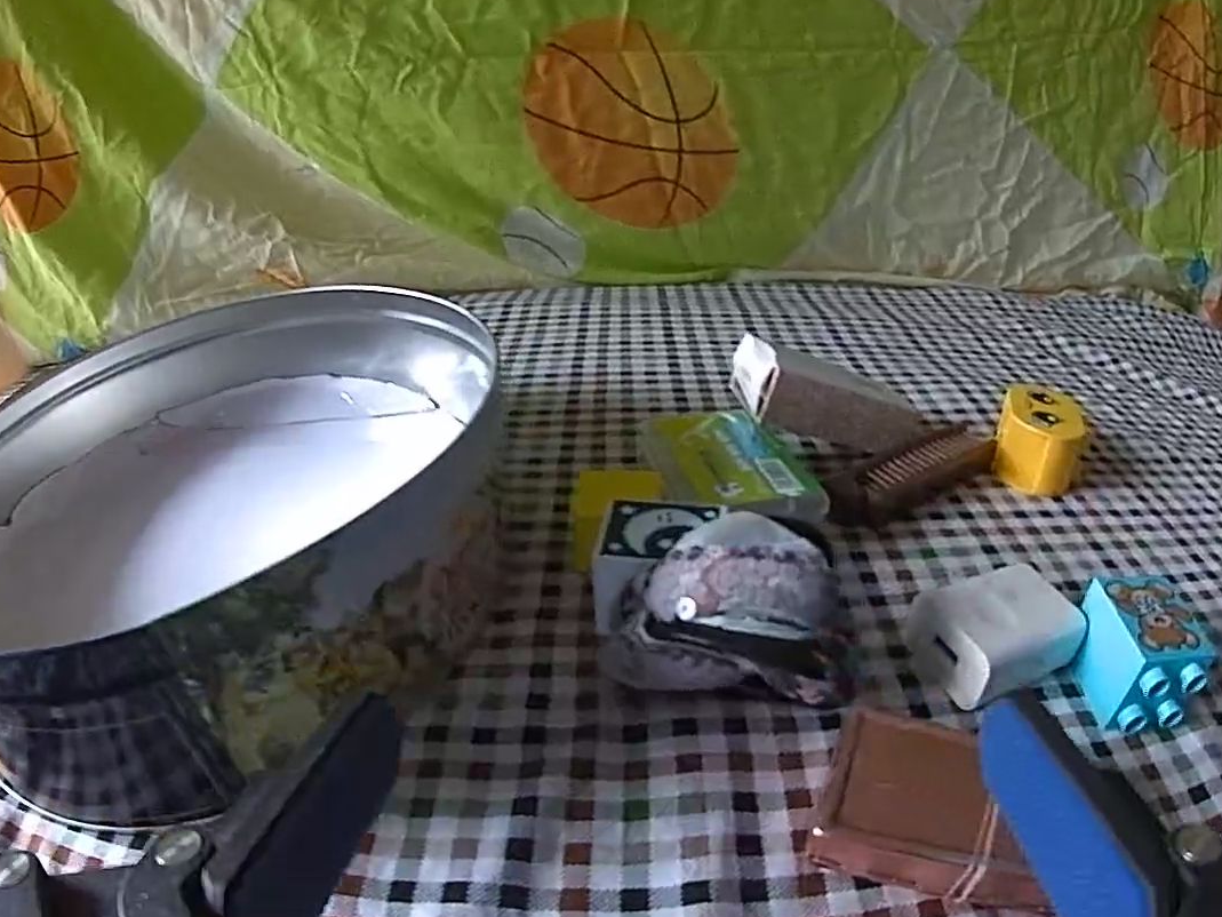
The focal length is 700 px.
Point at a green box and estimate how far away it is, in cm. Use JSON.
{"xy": [737, 460], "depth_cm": 25.5}
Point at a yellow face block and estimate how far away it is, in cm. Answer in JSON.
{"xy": [1040, 437], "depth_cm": 27.7}
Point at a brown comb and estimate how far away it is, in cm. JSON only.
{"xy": [909, 471], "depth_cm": 28.0}
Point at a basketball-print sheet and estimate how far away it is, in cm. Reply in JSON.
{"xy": [594, 2], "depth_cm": 38.1}
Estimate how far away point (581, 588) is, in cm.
22.9
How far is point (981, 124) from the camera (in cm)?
47.2
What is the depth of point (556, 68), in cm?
40.4
